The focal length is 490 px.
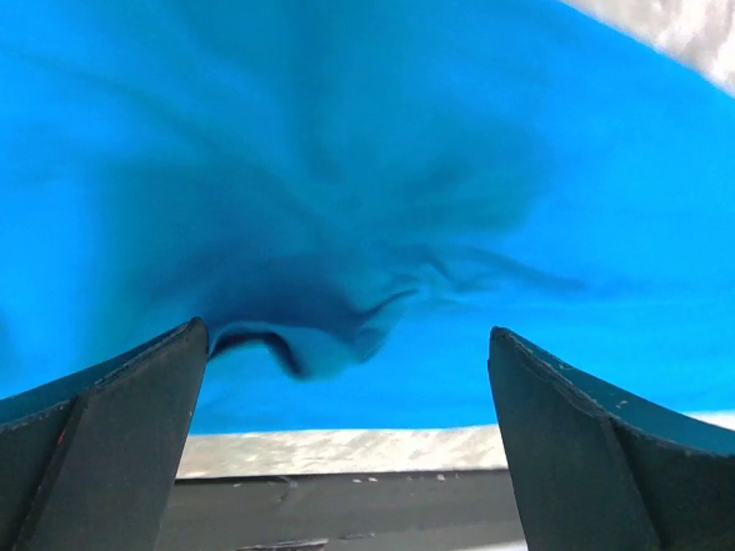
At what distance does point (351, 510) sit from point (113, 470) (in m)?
0.25

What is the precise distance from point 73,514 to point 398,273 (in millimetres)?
141

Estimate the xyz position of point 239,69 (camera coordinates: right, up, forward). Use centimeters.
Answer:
(-3.6, 5.8, 13.7)

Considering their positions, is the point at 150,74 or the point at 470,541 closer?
the point at 150,74

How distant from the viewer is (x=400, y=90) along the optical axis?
154mm

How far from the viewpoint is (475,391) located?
0.889 feet

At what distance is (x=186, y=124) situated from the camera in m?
0.14

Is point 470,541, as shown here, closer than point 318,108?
No

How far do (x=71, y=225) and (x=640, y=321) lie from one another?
0.28 meters

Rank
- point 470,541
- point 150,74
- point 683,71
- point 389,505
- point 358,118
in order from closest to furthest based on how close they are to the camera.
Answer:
point 150,74 → point 358,118 → point 683,71 → point 389,505 → point 470,541

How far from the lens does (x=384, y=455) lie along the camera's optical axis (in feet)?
0.95

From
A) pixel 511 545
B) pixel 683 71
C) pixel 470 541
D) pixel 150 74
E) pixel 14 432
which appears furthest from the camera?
pixel 511 545

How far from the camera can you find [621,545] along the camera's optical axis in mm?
72

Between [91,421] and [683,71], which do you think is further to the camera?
[683,71]

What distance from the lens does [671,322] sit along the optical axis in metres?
0.28

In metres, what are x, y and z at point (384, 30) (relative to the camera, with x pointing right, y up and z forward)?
(0.005, 0.071, 0.141)

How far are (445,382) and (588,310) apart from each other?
8.3 cm

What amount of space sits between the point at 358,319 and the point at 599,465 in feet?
0.46

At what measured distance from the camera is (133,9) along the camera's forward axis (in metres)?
0.12

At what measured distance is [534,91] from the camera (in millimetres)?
165

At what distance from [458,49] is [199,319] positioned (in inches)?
4.84

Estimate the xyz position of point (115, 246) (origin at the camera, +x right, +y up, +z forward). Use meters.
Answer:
(-0.083, 0.009, 0.161)

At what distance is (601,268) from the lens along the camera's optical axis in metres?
0.23
